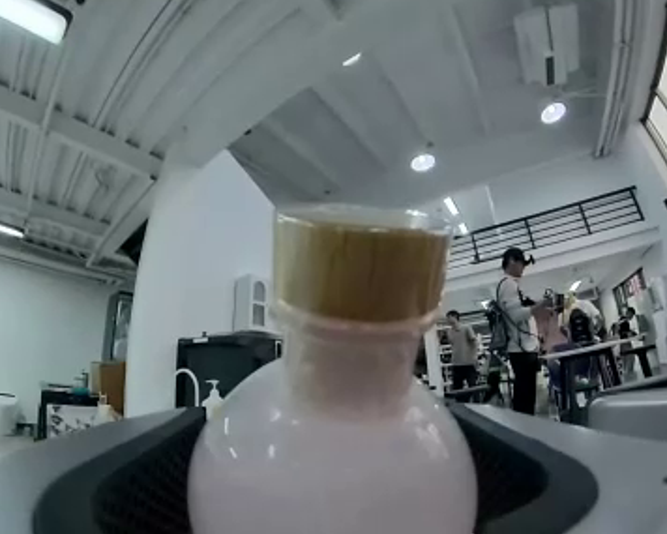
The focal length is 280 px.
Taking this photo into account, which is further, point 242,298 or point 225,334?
point 242,298

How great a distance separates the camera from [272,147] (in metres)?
6.243

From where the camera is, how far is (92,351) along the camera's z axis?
3483 mm

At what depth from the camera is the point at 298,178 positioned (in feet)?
24.458

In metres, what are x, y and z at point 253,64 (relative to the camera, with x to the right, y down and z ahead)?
(-0.473, -1.221, 1.460)

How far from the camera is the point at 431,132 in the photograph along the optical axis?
6.238 metres

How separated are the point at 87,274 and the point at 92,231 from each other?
1177mm

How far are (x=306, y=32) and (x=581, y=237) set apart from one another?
6667mm

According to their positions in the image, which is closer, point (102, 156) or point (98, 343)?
point (102, 156)

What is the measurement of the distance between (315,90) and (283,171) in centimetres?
240.7

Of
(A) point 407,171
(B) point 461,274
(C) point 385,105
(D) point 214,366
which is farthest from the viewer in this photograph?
(A) point 407,171

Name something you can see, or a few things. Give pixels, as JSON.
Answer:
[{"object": "bottle", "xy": [332, 480]}]

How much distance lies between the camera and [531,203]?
5853mm

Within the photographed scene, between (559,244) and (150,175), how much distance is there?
718.3 centimetres

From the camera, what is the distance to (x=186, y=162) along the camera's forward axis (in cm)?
198.3

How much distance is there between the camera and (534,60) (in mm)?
3525

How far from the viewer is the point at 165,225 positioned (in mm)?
1798

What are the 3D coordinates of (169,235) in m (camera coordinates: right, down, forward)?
(-1.141, -0.226, 1.802)
